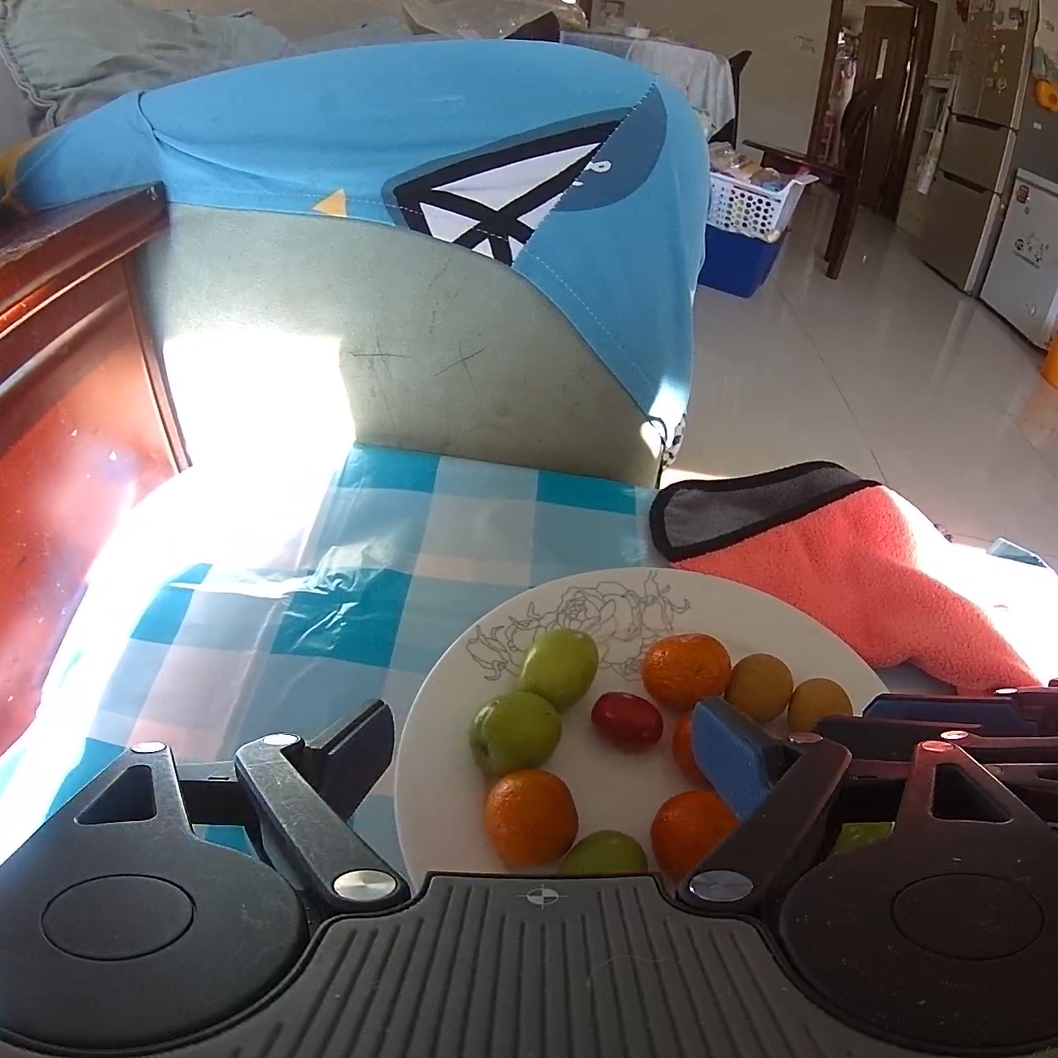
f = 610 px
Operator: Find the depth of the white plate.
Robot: 21.9 centimeters from the camera.
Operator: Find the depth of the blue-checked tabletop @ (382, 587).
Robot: 28.1 centimeters from the camera.
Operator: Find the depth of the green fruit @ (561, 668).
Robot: 22.4 centimeters from the camera.
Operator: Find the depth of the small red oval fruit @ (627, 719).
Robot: 21.8 centimeters from the camera.
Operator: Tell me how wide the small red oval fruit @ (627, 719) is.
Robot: That'd be about 2.8 centimeters.
